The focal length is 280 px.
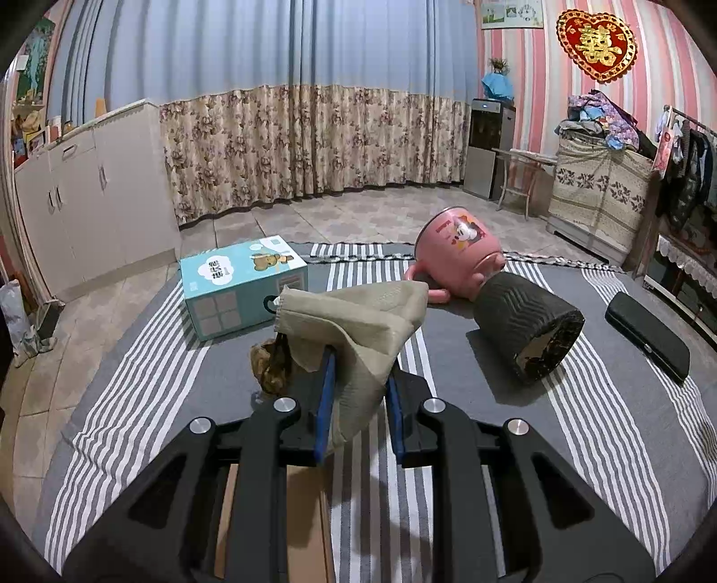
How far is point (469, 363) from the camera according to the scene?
7.69 inches

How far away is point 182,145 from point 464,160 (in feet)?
8.780

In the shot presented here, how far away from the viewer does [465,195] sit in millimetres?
2529

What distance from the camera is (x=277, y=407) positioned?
0.073 metres

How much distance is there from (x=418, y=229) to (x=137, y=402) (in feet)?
5.604

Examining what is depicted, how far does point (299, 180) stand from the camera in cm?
208.6

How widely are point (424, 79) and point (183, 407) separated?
9.371 ft

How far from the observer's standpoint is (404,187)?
2640mm

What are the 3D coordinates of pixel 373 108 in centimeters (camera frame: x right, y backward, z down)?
(13.6, -204.6, -152.2)

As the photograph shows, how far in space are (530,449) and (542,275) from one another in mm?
324

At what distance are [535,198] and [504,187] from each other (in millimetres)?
320

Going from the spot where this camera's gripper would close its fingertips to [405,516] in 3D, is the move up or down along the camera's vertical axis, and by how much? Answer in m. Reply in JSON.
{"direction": "down", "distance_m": 0.084}

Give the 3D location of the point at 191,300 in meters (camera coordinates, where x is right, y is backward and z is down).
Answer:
(-0.126, -0.183, 0.012)

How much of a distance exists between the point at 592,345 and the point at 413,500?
0.229 metres

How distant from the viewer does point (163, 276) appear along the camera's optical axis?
121.6 cm

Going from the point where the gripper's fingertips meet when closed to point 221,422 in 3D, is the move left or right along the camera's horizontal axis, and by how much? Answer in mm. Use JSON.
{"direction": "left", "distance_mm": 87}

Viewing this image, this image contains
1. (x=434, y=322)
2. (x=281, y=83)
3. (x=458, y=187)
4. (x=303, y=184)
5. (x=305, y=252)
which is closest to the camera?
(x=434, y=322)

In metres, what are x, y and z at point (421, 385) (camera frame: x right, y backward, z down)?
(0.021, -0.088, 0.034)

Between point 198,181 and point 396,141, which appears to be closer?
point 198,181

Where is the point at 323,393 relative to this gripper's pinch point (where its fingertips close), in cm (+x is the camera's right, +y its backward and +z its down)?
(-1.1, 4.8, 0.0)

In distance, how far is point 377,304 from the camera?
4.77 inches

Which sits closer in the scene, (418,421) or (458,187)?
(418,421)

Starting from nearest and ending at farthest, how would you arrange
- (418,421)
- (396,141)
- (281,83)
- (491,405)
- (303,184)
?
(418,421)
(491,405)
(281,83)
(303,184)
(396,141)

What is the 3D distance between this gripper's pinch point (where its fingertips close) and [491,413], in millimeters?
107

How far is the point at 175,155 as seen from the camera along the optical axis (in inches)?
57.61

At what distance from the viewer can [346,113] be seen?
77.54 inches
